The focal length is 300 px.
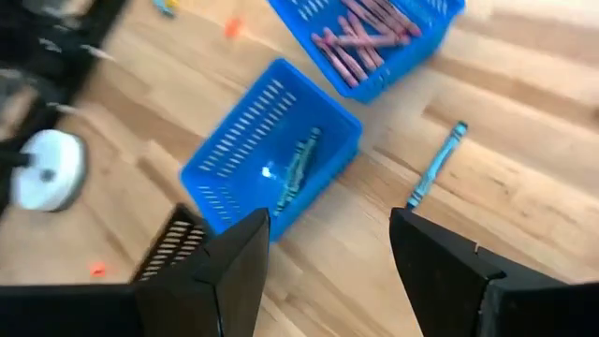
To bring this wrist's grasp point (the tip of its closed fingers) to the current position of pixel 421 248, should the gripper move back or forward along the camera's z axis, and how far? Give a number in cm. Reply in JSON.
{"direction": "back", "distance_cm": 2.7}

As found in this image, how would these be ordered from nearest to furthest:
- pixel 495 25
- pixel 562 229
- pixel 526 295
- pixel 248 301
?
1. pixel 526 295
2. pixel 248 301
3. pixel 562 229
4. pixel 495 25

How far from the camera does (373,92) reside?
27.9 cm

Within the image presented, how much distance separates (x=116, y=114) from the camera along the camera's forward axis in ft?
1.48

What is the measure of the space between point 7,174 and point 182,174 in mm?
437

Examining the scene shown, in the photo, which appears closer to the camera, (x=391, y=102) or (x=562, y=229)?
(x=562, y=229)

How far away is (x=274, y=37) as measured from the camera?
0.36 m

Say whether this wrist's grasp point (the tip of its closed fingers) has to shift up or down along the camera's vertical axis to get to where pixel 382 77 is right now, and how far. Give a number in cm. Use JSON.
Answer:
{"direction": "up", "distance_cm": 9.5}

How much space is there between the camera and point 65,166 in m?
0.43

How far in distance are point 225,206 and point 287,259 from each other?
81mm

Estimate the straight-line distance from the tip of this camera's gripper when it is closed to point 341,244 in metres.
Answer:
0.18

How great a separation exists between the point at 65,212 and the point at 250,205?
32.8 cm

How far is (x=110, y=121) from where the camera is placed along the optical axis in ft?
1.49

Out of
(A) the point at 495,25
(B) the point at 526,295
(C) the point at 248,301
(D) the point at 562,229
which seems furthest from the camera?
(A) the point at 495,25

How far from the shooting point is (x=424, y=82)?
0.28m

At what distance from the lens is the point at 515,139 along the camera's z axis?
0.24 m

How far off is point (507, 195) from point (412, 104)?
109 millimetres

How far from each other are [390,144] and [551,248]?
5.58 inches

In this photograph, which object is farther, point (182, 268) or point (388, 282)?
point (388, 282)

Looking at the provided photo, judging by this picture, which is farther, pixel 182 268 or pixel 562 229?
pixel 562 229

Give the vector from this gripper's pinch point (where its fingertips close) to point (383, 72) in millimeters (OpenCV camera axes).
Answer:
(53, -96, 137)

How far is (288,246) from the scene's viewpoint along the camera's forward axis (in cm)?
29.7

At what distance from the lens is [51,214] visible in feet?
1.52

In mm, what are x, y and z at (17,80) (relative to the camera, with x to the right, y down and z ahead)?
(-555, -168, 578)

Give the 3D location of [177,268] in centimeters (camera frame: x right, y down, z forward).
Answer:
(-2.7, 2.1, 6.3)

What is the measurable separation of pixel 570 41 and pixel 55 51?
2.132ft

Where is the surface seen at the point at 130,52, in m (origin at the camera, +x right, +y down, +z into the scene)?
(-0.273, -0.179, 0.468)
